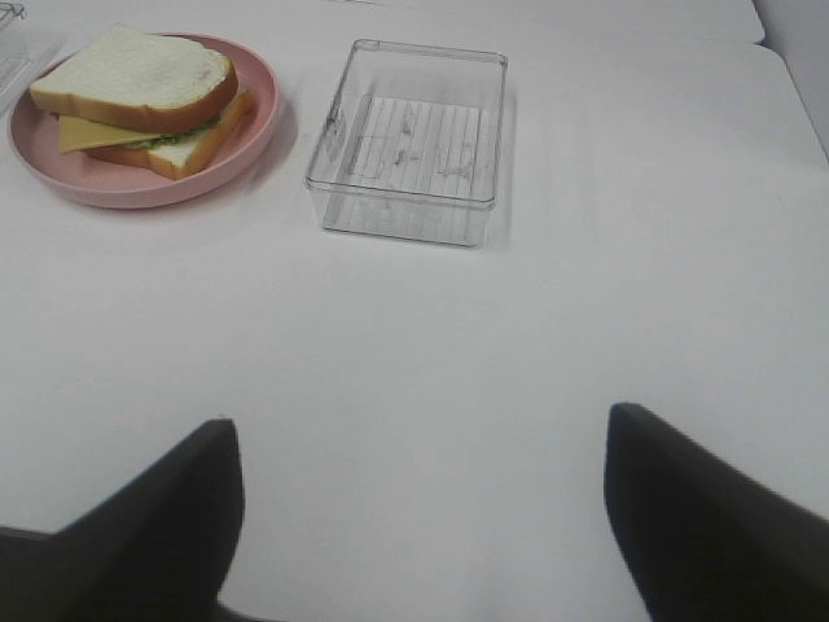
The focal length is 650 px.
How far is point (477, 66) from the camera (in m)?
0.557
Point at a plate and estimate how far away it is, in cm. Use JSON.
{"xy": [87, 180], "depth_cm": 49.4}
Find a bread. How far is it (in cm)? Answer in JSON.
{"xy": [136, 80], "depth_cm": 49.1}
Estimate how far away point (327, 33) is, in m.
0.651
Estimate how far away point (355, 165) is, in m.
0.526
